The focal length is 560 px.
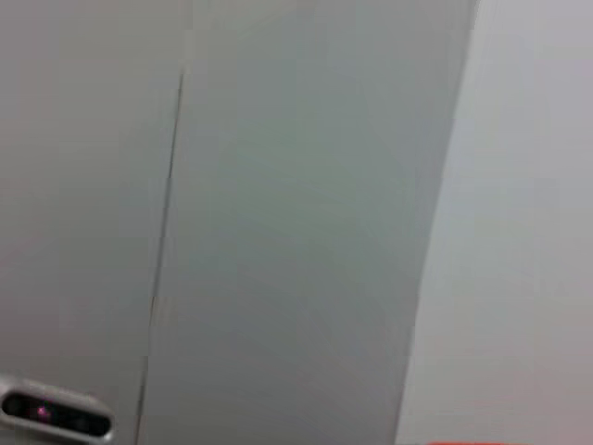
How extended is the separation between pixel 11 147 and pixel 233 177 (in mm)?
257

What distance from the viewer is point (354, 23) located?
0.754 metres

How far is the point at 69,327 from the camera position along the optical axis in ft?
2.273

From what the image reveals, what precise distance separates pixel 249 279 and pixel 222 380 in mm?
148

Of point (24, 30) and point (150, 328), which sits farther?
point (150, 328)

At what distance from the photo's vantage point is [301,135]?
2.503 feet

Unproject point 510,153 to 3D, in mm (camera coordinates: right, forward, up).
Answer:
(281, 764, 95)

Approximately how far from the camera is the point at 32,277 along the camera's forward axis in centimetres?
66.6

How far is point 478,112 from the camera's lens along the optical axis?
80.9 cm

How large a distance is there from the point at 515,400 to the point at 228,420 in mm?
389

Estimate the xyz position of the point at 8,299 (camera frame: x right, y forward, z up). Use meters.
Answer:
(-0.342, 0.660, -0.089)

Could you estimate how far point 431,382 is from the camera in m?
0.858

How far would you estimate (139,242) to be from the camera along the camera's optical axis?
0.707m

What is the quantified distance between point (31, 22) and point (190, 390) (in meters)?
0.494

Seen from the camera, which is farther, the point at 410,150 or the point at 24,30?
the point at 410,150

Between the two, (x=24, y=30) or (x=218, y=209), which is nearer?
(x=24, y=30)

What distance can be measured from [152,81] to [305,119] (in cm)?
20.4

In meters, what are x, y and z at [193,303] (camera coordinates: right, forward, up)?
(-0.146, 0.750, -0.107)

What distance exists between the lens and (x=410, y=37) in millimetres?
793

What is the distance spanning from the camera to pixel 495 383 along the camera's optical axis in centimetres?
75.6

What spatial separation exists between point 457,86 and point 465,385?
43.5cm
